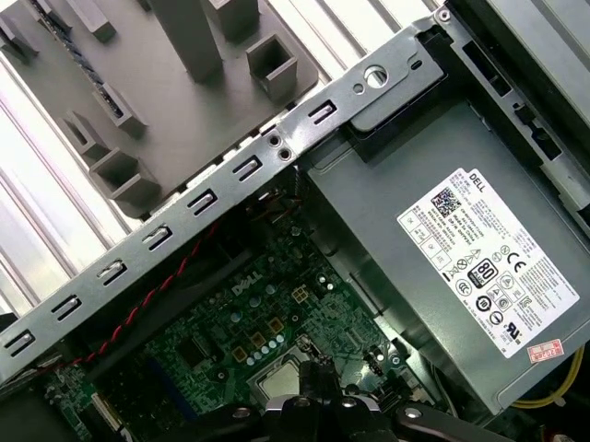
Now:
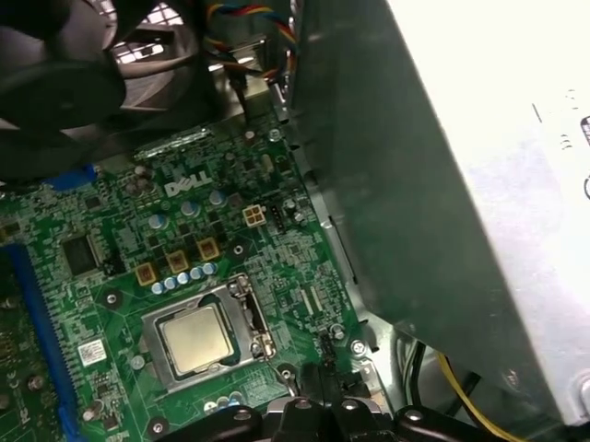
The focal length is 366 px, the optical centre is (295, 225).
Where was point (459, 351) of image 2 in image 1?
[449, 374]
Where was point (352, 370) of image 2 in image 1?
[396, 376]
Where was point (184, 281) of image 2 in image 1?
[267, 351]
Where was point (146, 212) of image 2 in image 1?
[225, 311]
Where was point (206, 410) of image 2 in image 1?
hidden
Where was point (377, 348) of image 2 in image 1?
[408, 355]
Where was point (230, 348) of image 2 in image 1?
hidden
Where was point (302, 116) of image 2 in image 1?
[313, 221]
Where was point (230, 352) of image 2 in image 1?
hidden
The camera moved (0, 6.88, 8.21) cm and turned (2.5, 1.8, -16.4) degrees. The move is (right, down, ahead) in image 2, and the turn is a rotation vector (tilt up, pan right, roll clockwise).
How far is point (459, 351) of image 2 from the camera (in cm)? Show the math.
Match in image 1: (449, 374)
Lens distortion: small
Corrected for the turn = (449, 374) rotated by (-2.5, -1.8, 16.4) degrees = (388, 428)
Disparity in y = 428 - 351 = 77 px
Pixels from centre = 428 - 225 = 203 px
Depth = (focal length × move down - pixels from centre × move ahead) / disparity = (366 × 6.88 - 203 × 8.21) / 77 = (2518.08 - 1666.63) / 77 = 851.45 / 77 = 11.1 cm
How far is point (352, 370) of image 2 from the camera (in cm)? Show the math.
Match in image 1: (396, 376)
Lens distortion: small
Corrected for the turn = (396, 376) rotated by (-2.5, -1.8, 16.4) degrees = (336, 415)
Disparity in y = 415 - 370 = 45 px
Pixels from centre = 415 - 225 = 190 px
Depth = (focal length × move down - pixels from centre × move ahead) / disparity = (366 × 6.88 - 190 × 8.21) / 45 = (2518.08 - 1559.9) / 45 = 958.18 / 45 = 21.3 cm
